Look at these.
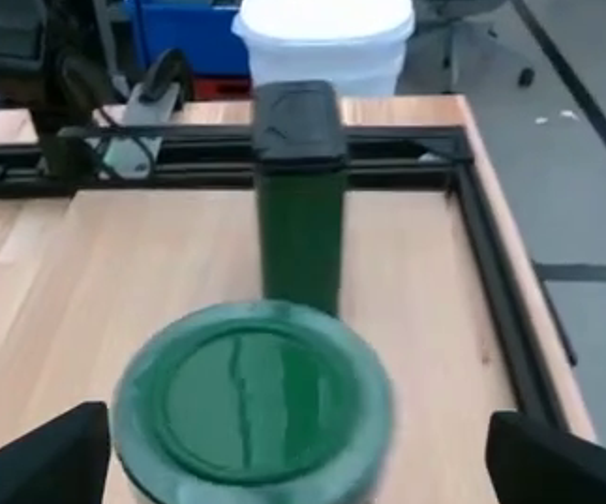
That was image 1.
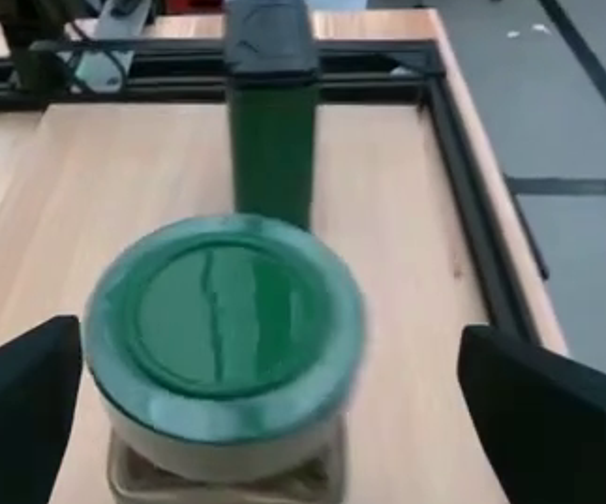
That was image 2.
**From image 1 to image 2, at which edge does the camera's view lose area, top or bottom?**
Top.

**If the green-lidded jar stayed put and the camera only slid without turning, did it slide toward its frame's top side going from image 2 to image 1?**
Yes.

